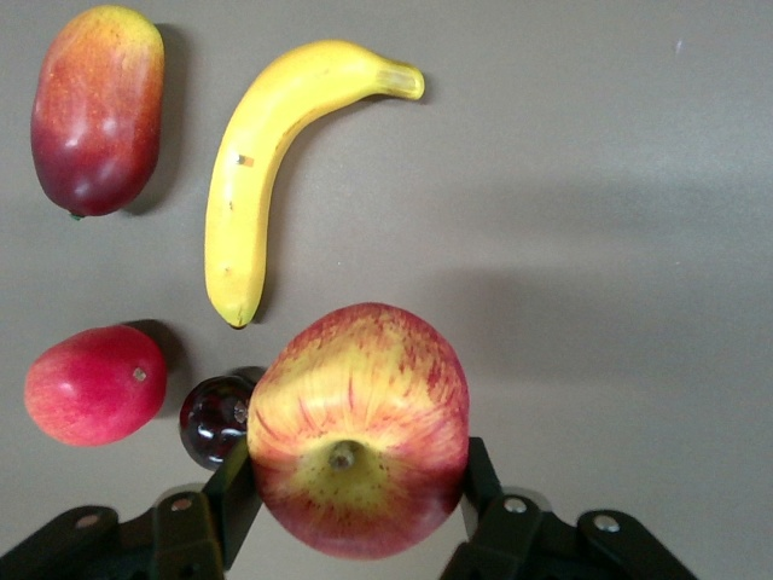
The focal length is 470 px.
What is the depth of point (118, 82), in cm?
25.7
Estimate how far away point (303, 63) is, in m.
0.253
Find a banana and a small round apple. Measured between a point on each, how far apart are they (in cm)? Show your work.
Banana: at (320, 77), depth ≈ 25.5 cm
Small round apple: at (94, 387), depth ≈ 27.4 cm
Gap across the image ≈ 22.0 cm
Depth gap = 27.4 − 25.5 = 1.9 cm
Total distance = √(gap across the image² + depth gap²) = √(22.0² + 1.9²) = 22.1 cm
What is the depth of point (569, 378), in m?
0.306
